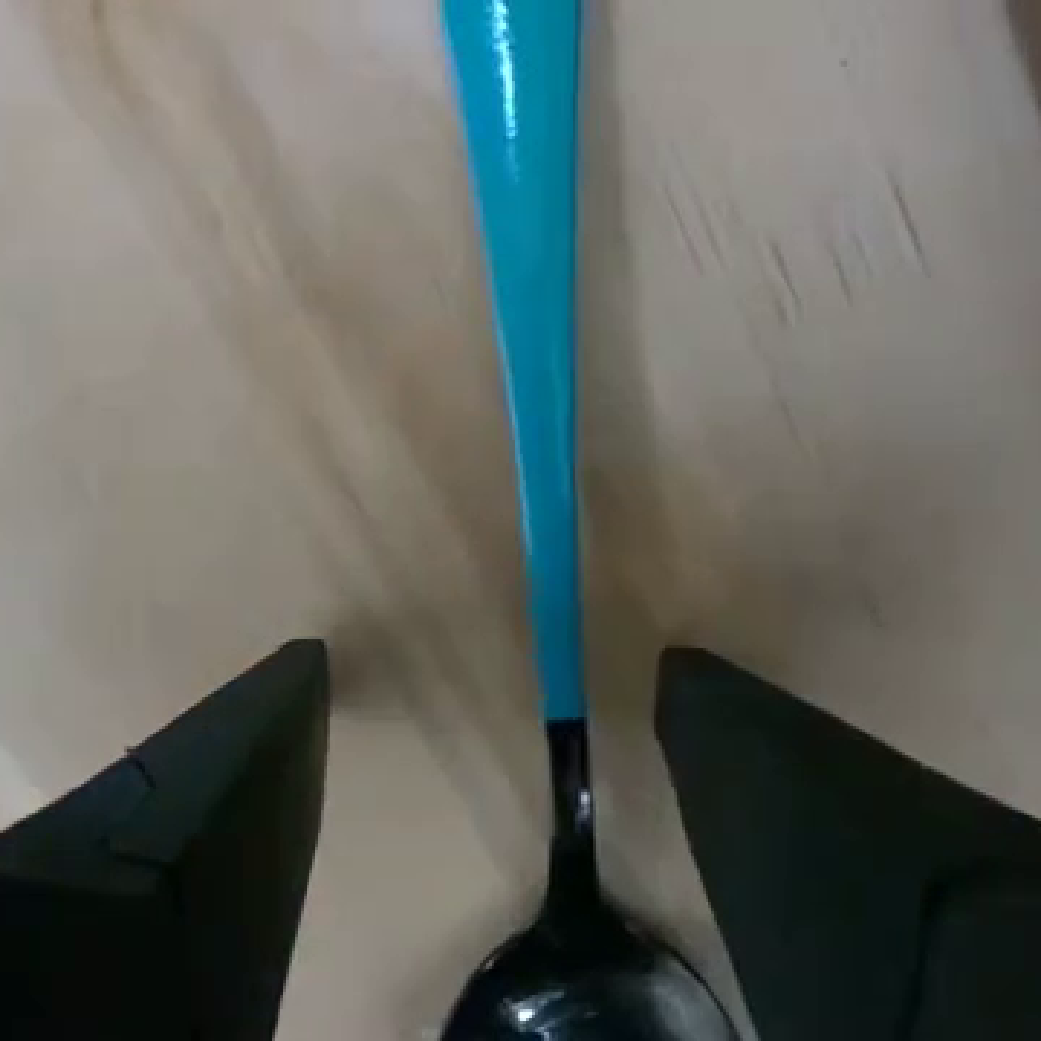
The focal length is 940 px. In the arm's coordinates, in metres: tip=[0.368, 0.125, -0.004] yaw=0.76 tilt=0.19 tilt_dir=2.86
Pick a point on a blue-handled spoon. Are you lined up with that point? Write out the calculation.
Blue-handled spoon: at (527, 435)
Going straight down, the gripper lands at: (515, 691)
Offset right in the image ≈ 0.001 m
Offset up in the image ≈ 0.030 m
Image right, in the arm's axes = (cos(yaw), sin(yaw)) = (cos(0.76), sin(0.76)) = (0.725, 0.689)
Image up, in the arm's axes = (-sin(yaw), cos(yaw)) = (-0.689, 0.725)
Move = offset right × image right + offset up × image up = 0.001 × (0.725, 0.689) + 0.030 × (-0.689, 0.725) = (-0.020, 0.022) m
New position = tip + move = (0.368, 0.125) + (-0.020, 0.022) = (0.348, 0.147) m
Distance to move = √((-0.020)² + 0.022²) = 0.030 m
Lined up (within 0.02 m)? 0.030 ≥ 0.02, so no
